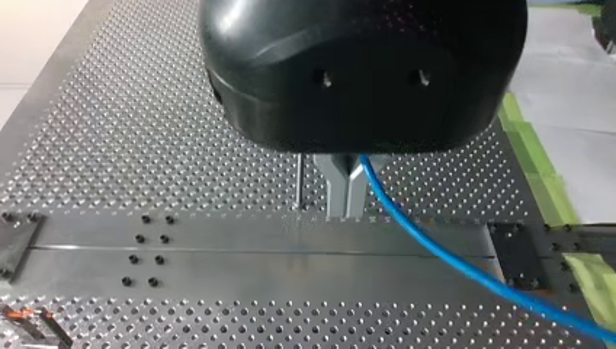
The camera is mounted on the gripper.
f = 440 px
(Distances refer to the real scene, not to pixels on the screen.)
How far is pixel x=567, y=229 to pixel x=461, y=205? Answer: 0.138 m
How far is pixel x=252, y=227 to pixel x=231, y=220? Answer: 0.030 m
How far is pixel x=542, y=51 to pixel x=10, y=133? Answer: 0.968 m
I'm trying to tell which is farther from the camera, pixel x=10, y=133 or pixel x=542, y=51. Answer: Pixel x=542, y=51
is pixel x=353, y=316 further away than 0.9 m from cam
Return a boolean. Answer: False
Is pixel x=567, y=229 more than 0.8 m from where the picture was taken? Return a boolean. Answer: False
Estimate the distance between the camera and pixel x=461, y=205. Answer: 0.613 m
